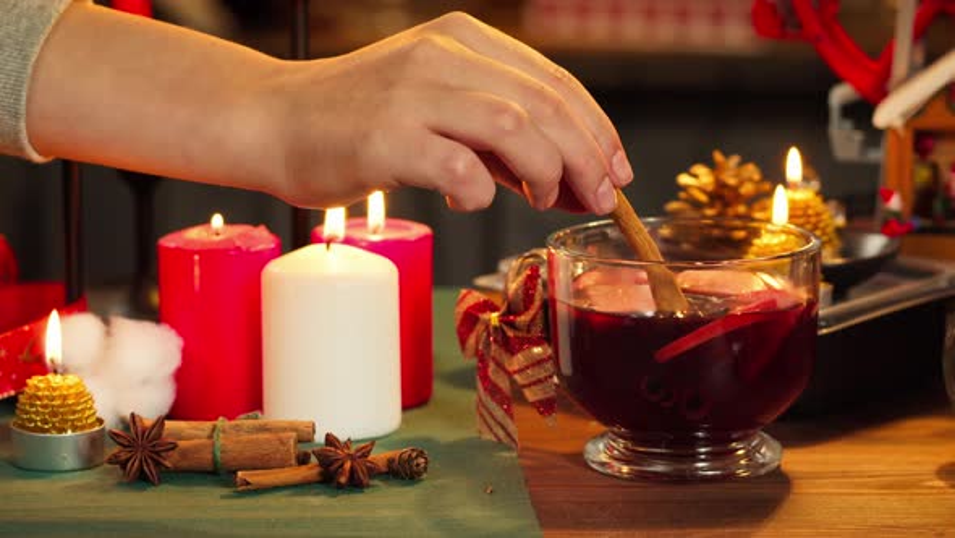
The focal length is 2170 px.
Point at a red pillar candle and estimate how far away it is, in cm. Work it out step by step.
Position in the image: (410, 289)
Opposite edges: (377, 193), (429, 397)
Apparent size = √((429 − 377)² + (397 − 193)²) = 211 px
Real size ≈ 9.5 cm
Distance from the camera = focal length × real size ÷ apparent size = 2170 × 9.5 ÷ 211 = 97.7 cm
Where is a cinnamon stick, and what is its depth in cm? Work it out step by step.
Position in the image: (319, 475)
Opposite edges: (235, 482), (426, 461)
Apparent size = √((426 − 235)² + (482 − 461)²) = 192 px
Real size ≈ 7.7 cm
Distance from the camera = focal length × real size ÷ apparent size = 2170 × 7.7 ÷ 192 = 87.0 cm
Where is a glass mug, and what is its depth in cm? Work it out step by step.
Position in the image: (690, 352)
Opposite edges: (557, 375), (816, 307)
Apparent size = √((816 − 557)² + (375 − 307)²) = 268 px
Real size ≈ 10.7 cm
Distance from the camera = focal length × real size ÷ apparent size = 2170 × 10.7 ÷ 268 = 86.6 cm
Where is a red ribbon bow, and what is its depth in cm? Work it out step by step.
Position in the image: (509, 352)
Opposite edges: (509, 279), (512, 446)
Apparent size = √((512 − 509)² + (446 − 279)²) = 167 px
Real size ≈ 7.0 cm
Distance from the camera = focal length × real size ÷ apparent size = 2170 × 7.0 ÷ 167 = 91.0 cm
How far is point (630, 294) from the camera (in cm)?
85.6
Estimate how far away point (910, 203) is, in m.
1.138
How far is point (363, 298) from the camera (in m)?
0.918
